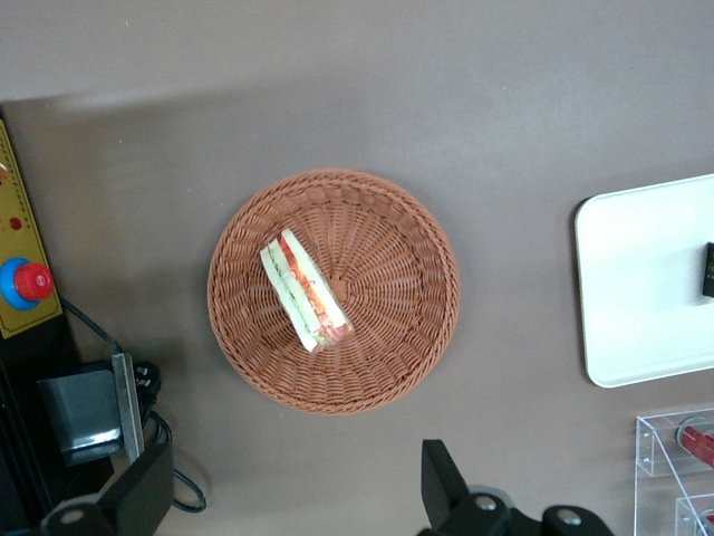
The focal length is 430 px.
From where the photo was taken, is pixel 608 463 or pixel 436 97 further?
pixel 608 463

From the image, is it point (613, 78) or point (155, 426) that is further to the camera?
point (155, 426)

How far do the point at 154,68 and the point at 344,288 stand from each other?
0.346 m

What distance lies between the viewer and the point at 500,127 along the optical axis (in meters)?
0.535

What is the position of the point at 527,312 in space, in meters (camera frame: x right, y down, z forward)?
(0.223, 0.051, 0.576)

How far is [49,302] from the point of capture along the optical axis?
51.5cm

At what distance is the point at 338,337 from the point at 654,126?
0.474 m

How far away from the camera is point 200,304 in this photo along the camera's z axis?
557 mm

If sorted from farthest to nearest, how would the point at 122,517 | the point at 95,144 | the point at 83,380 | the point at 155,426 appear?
the point at 155,426 > the point at 95,144 > the point at 83,380 > the point at 122,517

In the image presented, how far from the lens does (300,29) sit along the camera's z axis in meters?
0.509

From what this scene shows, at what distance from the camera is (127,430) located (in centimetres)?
48.9

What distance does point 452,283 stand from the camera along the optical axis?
51.1cm

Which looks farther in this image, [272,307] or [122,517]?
[272,307]

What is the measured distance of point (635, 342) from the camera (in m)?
0.586

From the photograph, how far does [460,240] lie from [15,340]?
51.5 centimetres

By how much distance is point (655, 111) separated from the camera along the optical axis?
53.9cm

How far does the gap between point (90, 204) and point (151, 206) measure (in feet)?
0.241

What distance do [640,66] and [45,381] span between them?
78.6 centimetres

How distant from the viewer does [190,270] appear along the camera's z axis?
550mm

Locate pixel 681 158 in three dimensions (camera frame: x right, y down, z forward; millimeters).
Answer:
(410, -148, 549)

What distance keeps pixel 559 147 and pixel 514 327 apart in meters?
0.237

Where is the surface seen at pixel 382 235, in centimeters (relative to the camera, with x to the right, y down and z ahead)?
(2.7, -4.8, 53.7)

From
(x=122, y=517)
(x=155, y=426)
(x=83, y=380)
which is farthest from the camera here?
(x=155, y=426)
